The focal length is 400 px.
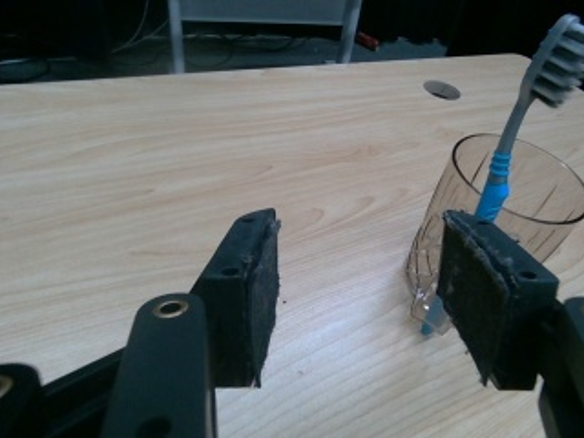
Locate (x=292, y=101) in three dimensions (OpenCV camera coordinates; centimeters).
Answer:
(0.2, -12.8, 43.1)

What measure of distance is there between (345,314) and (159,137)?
0.228 meters

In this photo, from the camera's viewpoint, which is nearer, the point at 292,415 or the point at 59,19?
the point at 292,415

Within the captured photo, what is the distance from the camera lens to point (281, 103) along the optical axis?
1.391ft

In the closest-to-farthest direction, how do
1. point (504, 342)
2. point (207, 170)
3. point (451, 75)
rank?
1. point (504, 342)
2. point (207, 170)
3. point (451, 75)

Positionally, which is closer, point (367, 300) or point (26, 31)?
point (367, 300)

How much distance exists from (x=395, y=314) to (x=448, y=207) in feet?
0.272

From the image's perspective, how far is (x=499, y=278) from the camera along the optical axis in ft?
0.236

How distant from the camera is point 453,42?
1.533m

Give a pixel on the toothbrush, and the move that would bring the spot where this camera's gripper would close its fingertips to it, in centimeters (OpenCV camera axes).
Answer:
(517, 115), offset (7.5, -5.0, 4.4)

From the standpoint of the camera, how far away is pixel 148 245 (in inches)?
10.82

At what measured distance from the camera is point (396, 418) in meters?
0.210

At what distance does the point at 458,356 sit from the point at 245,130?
0.267 metres

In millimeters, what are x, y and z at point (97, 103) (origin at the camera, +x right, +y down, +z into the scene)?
(-181, -109, 384)

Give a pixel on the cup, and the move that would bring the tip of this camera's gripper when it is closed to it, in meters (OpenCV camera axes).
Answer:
(539, 194), offset (0.139, -0.023, 0.127)

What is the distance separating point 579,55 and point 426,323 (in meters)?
0.162

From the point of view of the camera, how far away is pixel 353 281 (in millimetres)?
271

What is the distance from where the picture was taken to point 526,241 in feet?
0.627

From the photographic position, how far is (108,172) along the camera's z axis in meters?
0.320
